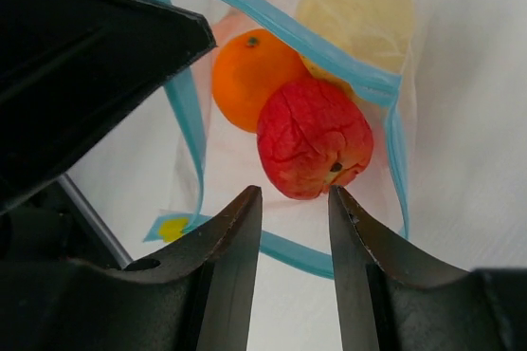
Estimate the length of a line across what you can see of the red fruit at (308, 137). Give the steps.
True size ≈ 6.0 cm
Edges: (261, 161), (360, 112)
Apparent size = sqrt((360 - 261)^2 + (161 - 112)^2) = 110 px
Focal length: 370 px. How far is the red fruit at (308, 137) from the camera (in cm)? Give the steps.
Distance = focal length * true size / apparent size = 370 * 6.0 / 110 = 20.2 cm
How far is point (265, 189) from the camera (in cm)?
30.3
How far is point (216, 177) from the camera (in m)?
0.328
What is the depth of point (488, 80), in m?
0.240
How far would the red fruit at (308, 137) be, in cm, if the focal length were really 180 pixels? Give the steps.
Distance = focal length * true size / apparent size = 180 * 6.0 / 110 = 9.8 cm
